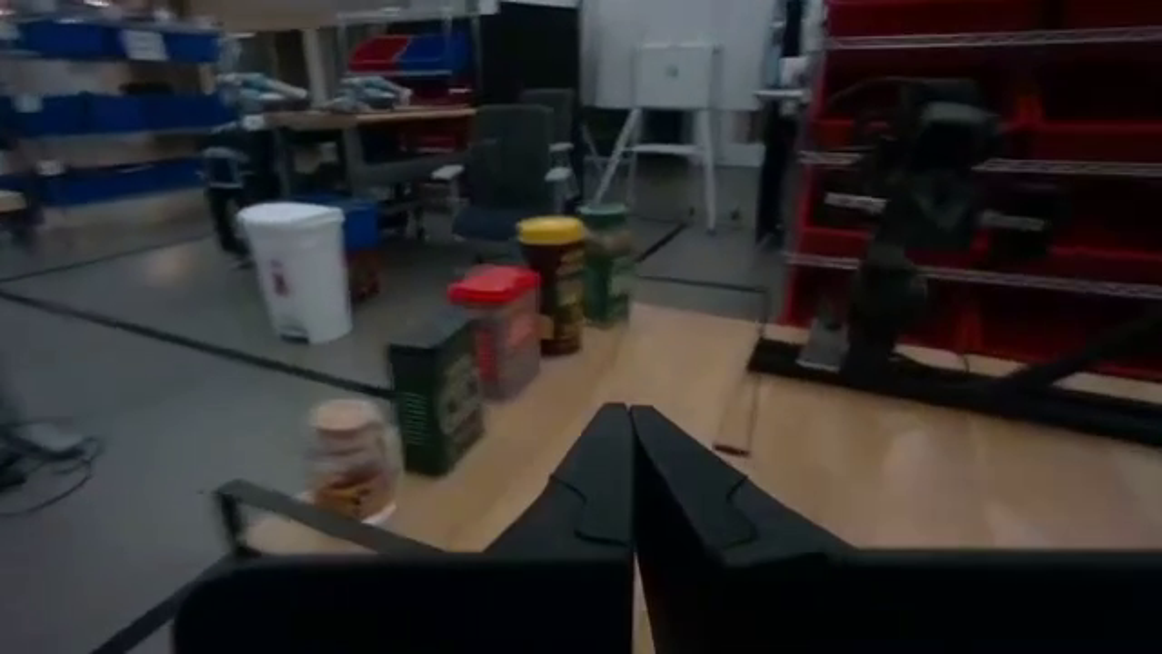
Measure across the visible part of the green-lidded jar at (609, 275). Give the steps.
Real size ≈ 10.8 cm
Edges: (605, 204), (612, 323)
Apparent size = sqrt((612 - 605)^2 + (323 - 204)^2) = 119 px
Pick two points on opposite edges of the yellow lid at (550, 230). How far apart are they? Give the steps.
Real size ≈ 5.0 cm
Edges: (520, 230), (585, 230)
Apparent size = 585 - 520 = 65 px
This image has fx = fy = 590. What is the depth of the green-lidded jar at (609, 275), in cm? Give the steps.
Distance from the camera = focal length * real size / apparent size = 590 * 10.8 / 119 = 53.5 cm
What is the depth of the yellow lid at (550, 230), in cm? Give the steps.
Distance from the camera = focal length * real size / apparent size = 590 * 5.0 / 65 = 45.4 cm
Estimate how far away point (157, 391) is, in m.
2.343
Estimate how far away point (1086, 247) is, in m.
1.740
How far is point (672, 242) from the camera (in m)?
4.579
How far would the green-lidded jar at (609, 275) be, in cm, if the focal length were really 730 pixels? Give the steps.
Distance from the camera = focal length * real size / apparent size = 730 * 10.8 / 119 = 66.3 cm
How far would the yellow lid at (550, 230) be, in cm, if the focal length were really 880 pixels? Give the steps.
Distance from the camera = focal length * real size / apparent size = 880 * 5.0 / 65 = 67.7 cm
